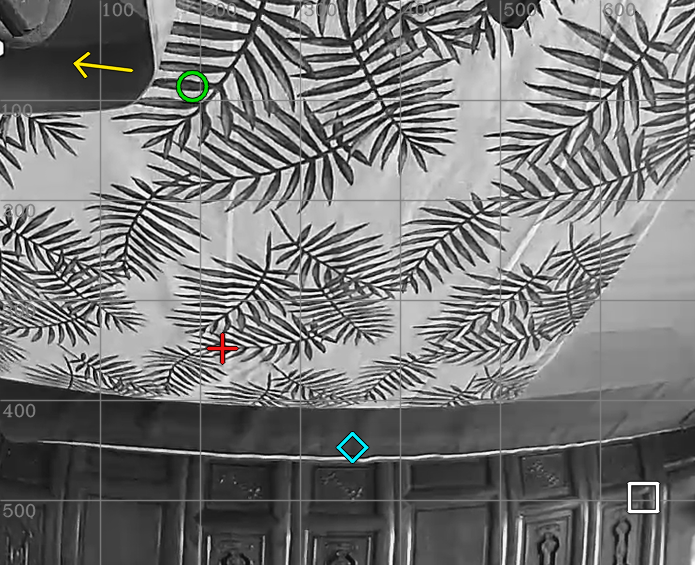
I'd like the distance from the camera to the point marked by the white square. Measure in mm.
Approx. 1263 mm
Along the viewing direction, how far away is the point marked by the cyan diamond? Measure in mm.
Approx. 1078 mm
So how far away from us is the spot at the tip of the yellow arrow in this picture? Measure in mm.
Approx. 219 mm
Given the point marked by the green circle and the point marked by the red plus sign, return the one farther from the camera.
The point marked by the red plus sign
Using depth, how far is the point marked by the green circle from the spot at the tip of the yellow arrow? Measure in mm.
Approx. 64 mm
